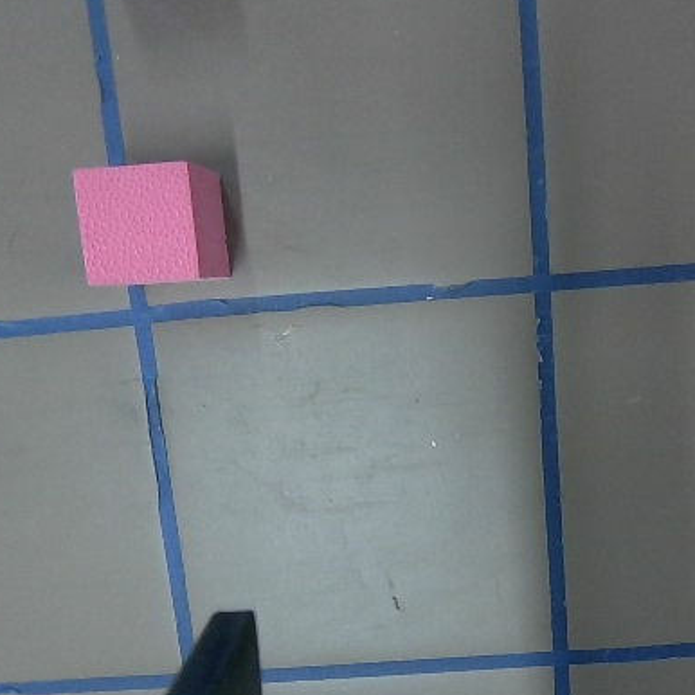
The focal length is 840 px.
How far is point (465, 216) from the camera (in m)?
0.489
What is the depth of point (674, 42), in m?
0.467
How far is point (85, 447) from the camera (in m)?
0.521
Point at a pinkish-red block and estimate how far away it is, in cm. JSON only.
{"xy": [150, 216], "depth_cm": 43.5}
